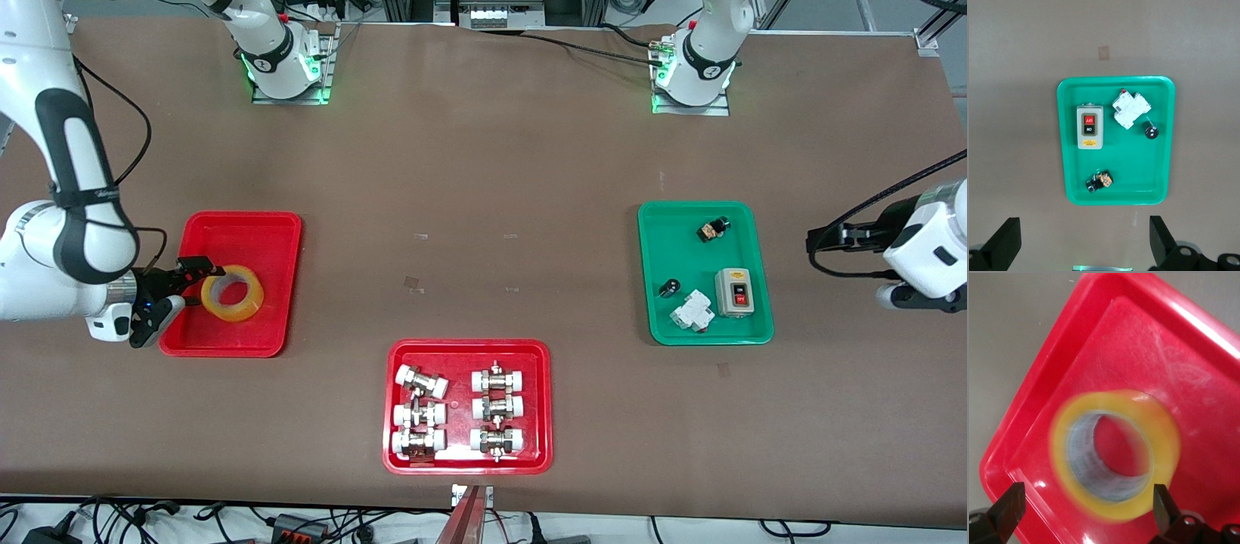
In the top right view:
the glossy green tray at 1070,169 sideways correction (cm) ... left by 6
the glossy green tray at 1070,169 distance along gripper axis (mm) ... 386
